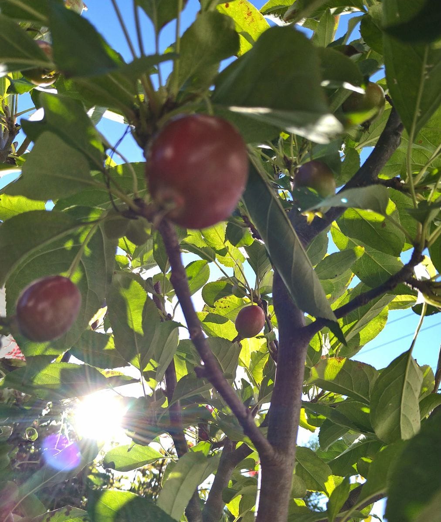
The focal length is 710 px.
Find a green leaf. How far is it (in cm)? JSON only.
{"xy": [285, 247], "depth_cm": 30.3}
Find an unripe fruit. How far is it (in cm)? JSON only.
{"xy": [197, 169], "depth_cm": 22.1}
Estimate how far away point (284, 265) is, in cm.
29.9
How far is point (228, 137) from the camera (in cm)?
22.7
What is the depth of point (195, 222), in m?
0.23
